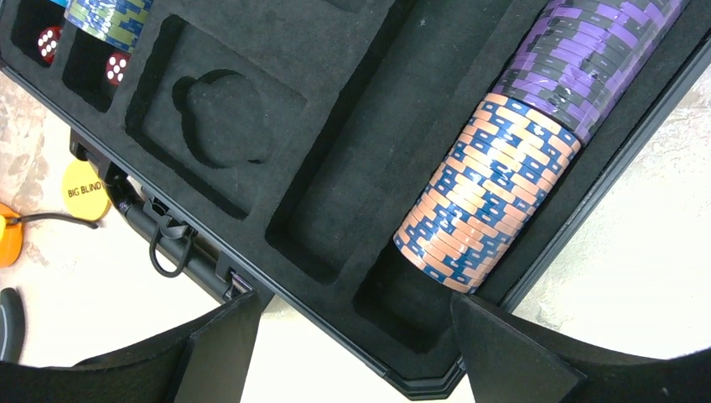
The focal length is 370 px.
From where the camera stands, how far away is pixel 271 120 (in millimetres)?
180

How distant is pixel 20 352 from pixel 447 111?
40.2 centimetres

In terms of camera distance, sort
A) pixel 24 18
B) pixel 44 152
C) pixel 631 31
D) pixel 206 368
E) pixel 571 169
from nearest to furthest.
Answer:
pixel 206 368 < pixel 631 31 < pixel 571 169 < pixel 24 18 < pixel 44 152

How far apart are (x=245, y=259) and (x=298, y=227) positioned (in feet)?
0.100

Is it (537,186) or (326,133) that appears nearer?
(537,186)

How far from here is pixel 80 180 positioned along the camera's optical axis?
274 mm

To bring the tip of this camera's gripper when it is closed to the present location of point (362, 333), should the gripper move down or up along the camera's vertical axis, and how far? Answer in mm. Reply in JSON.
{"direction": "down", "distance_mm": 21}

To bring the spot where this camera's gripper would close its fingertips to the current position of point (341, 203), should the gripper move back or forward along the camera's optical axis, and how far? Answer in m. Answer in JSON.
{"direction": "forward", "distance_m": 0.036}

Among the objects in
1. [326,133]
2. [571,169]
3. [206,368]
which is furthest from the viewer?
[326,133]

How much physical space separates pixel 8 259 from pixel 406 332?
33.9 cm

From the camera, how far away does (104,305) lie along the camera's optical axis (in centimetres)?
28.0

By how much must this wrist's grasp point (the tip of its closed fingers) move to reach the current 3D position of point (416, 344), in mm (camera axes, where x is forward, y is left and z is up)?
(15, -26, -26)

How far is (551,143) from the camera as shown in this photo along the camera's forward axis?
0.126m

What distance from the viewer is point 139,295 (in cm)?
26.8

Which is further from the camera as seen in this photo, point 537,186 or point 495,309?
point 537,186

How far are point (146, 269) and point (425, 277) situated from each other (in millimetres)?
212

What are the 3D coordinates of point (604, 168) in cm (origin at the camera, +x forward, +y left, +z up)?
(13.3, -9.0, 1.4)

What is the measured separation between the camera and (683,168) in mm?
167

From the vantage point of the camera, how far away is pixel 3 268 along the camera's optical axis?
1.020 ft

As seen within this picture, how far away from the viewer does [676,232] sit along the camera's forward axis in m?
0.169

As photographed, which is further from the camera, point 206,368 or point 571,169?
point 571,169

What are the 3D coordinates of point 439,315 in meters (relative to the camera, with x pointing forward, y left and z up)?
(0.164, -0.035, -0.049)

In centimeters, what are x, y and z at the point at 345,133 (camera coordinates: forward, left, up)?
(17.7, 0.8, 3.5)

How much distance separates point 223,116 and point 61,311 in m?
0.237

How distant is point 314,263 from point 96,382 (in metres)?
0.126

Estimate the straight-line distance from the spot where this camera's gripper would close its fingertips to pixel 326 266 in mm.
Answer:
38

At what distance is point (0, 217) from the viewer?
0.284 meters
